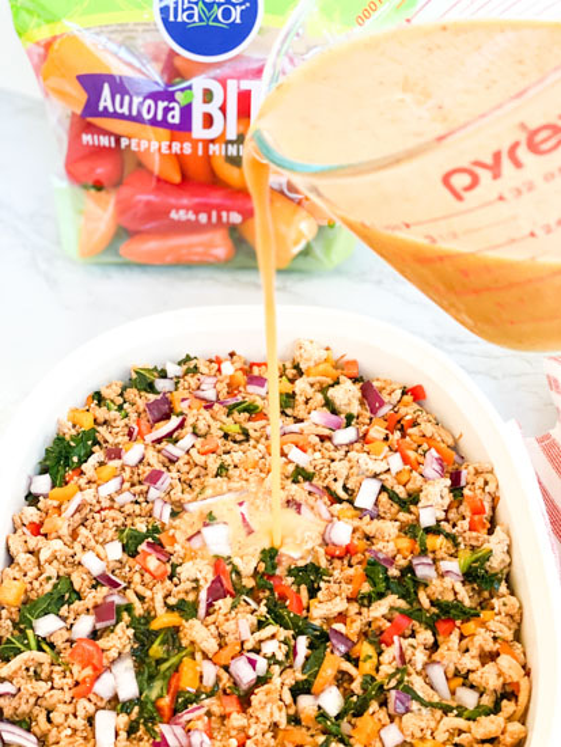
The depth at the purple label on bag is 0.823m.
The chopped kale at pixel x=68, y=454 sits 0.723m from the camera.
From the lens, the red mini pepper at pixel x=178, y=204 is about 0.857m away.
